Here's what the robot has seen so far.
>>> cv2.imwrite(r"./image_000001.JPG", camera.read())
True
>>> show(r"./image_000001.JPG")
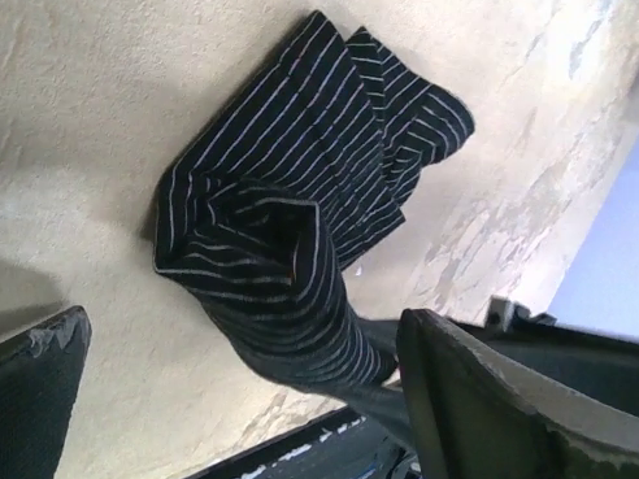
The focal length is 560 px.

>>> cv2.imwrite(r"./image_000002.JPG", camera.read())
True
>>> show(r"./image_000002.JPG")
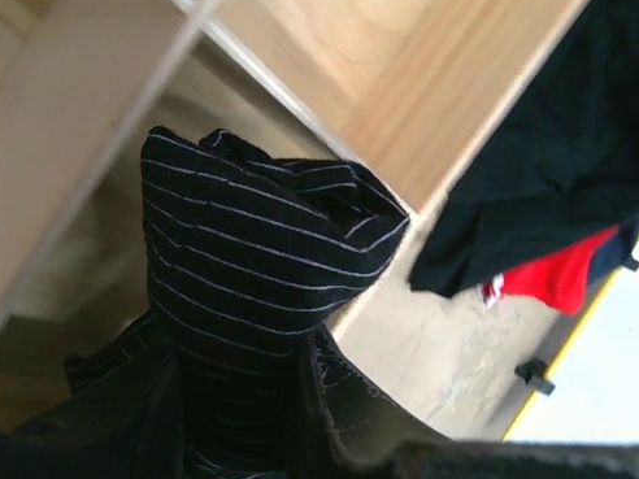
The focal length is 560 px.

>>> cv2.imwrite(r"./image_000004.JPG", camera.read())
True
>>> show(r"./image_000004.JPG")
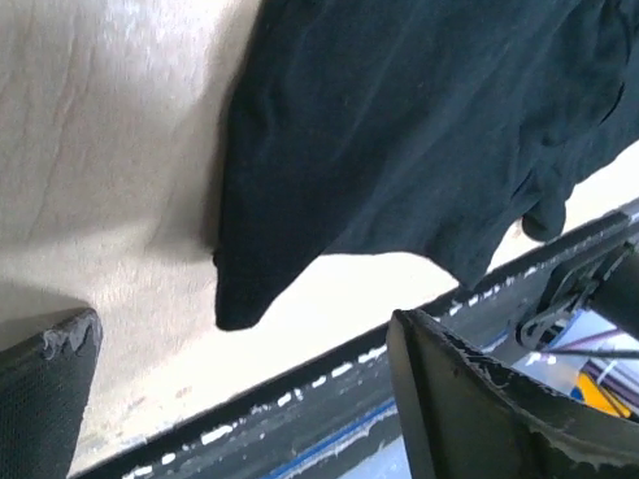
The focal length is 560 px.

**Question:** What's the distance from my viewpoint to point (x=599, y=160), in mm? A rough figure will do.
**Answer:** Approximately 328 mm.

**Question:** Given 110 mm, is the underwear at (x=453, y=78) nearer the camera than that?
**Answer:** No.

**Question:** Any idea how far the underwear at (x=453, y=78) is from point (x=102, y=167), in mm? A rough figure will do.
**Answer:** Approximately 108 mm.

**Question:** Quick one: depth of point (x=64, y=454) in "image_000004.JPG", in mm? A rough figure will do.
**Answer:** Approximately 123 mm.

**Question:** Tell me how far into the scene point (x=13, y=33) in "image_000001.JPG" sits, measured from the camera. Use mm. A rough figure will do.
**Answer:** Approximately 108 mm.

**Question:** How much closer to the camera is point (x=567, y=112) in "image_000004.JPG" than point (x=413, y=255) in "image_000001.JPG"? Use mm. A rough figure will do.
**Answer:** 85 mm.

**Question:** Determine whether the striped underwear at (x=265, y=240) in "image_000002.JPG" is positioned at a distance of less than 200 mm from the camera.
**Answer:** Yes.

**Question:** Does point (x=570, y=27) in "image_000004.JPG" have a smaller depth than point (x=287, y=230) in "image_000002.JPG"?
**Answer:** No.

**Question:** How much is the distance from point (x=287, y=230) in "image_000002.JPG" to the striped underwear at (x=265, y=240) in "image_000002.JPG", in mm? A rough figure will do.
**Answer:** Approximately 5 mm.

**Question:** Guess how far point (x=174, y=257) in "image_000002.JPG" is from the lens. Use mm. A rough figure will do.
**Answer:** Approximately 108 mm.

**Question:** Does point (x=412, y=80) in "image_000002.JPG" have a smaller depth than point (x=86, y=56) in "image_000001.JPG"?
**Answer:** No.

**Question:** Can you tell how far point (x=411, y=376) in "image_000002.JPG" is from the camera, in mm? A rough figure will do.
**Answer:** Approximately 399 mm.

